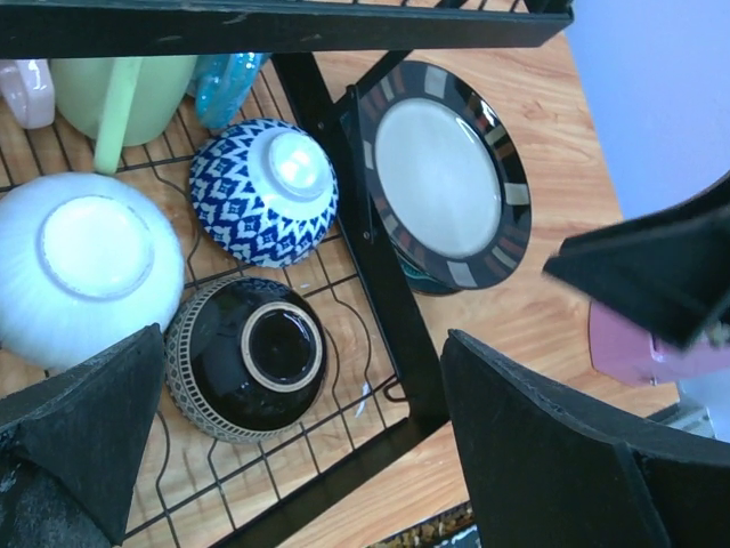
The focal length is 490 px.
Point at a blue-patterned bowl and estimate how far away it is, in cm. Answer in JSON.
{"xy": [264, 176], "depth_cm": 32.8}
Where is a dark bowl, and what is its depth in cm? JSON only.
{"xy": [246, 333], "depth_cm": 28.1}
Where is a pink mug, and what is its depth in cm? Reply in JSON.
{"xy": [15, 79], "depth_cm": 26.7}
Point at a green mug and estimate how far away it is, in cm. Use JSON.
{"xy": [119, 91], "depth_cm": 26.0}
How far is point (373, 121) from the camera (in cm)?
42.9
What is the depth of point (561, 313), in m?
0.59
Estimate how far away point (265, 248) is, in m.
0.35
